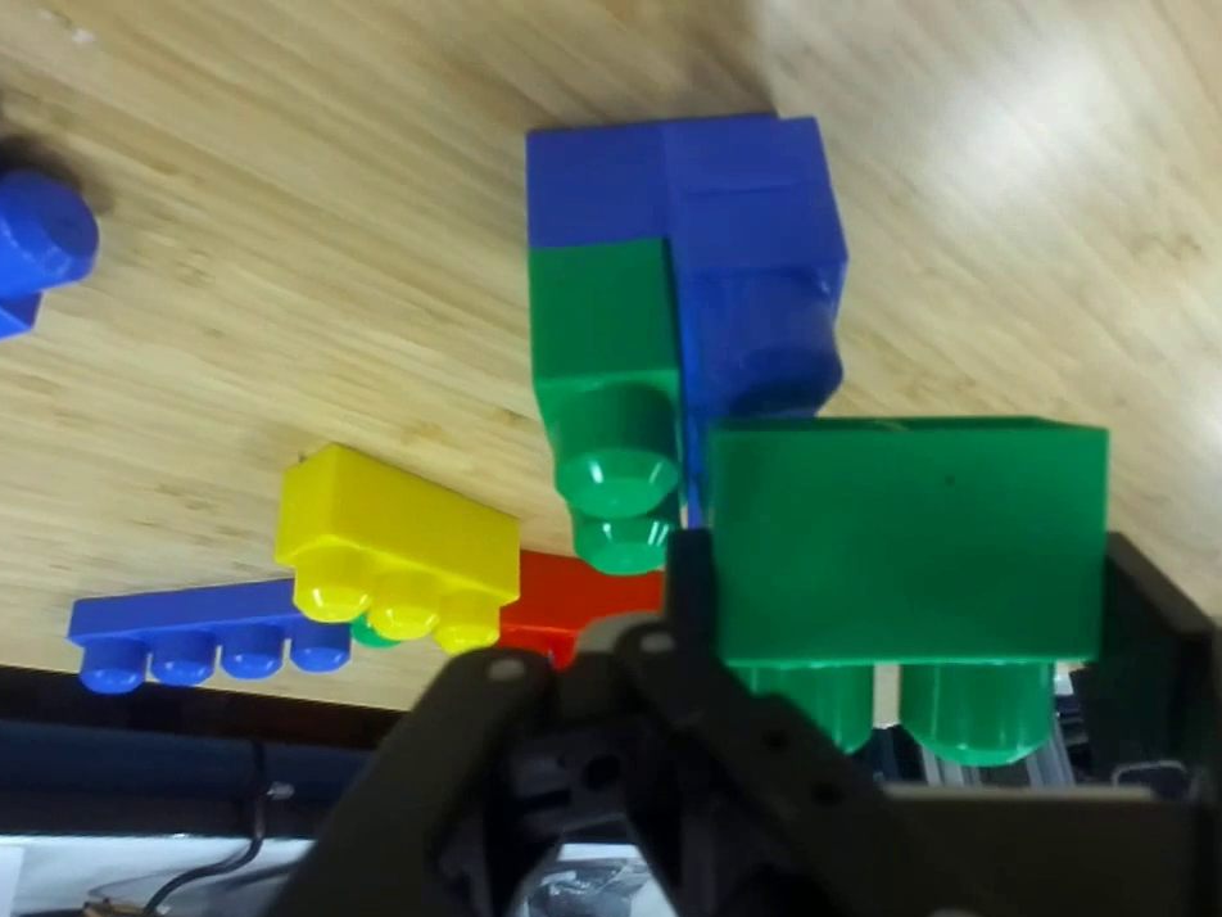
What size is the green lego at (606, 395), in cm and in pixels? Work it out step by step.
Physical span ≈ 7.8 cm
Edge pixels: (599, 245), (615, 573)
Apparent span = √((615 - 599)² + (573 - 245)²) = 328 px
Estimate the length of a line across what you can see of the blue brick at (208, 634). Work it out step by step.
Physical span ≈ 4.0 cm
Edge pixels: (204, 588), (212, 672)
Apparent span = √((212 - 204)² + (672 - 588)²) = 84 px
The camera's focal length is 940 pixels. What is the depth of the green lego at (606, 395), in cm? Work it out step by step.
Depth = focal length × physical span / apparent span = 940 × 7.8 / 328 = 22.4 cm
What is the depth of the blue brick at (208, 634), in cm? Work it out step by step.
Depth = focal length × physical span / apparent span = 940 × 4.0 / 84 = 44.8 cm
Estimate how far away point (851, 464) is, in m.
0.14
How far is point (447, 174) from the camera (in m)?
0.24
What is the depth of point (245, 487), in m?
0.37
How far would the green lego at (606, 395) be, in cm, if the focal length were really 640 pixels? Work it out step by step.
Depth = focal length × physical span / apparent span = 640 × 7.8 / 328 = 15.2 cm
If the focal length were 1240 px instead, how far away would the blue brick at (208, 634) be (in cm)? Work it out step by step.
Depth = focal length × physical span / apparent span = 1240 × 4.0 / 84 = 59.0 cm
